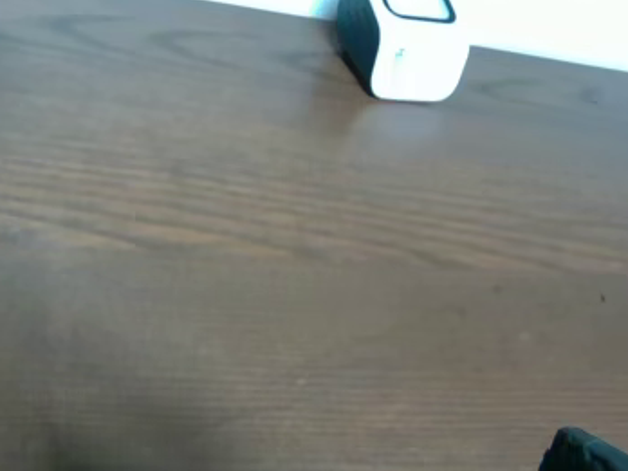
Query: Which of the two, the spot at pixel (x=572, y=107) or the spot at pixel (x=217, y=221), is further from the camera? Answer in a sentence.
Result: In terms of distance to the camera, between the spot at pixel (x=572, y=107) and the spot at pixel (x=217, y=221) the larger belongs to the spot at pixel (x=572, y=107).
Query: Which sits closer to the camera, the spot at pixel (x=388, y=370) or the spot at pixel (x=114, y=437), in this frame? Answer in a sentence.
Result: Of the spot at pixel (x=388, y=370) and the spot at pixel (x=114, y=437), nearest the camera position is the spot at pixel (x=114, y=437).
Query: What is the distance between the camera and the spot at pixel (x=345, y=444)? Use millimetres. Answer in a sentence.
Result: The spot at pixel (x=345, y=444) lies at roughly 262 mm from the camera.
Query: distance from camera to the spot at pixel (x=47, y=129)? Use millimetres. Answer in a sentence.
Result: The photo places the spot at pixel (x=47, y=129) at a depth of 364 mm.
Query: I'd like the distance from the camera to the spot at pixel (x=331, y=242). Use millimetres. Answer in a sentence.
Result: The range from the camera to the spot at pixel (x=331, y=242) is 361 mm.
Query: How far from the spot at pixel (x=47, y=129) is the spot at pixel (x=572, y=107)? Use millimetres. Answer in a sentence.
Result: As the crow flies, the spot at pixel (x=572, y=107) to the spot at pixel (x=47, y=129) is 503 mm.
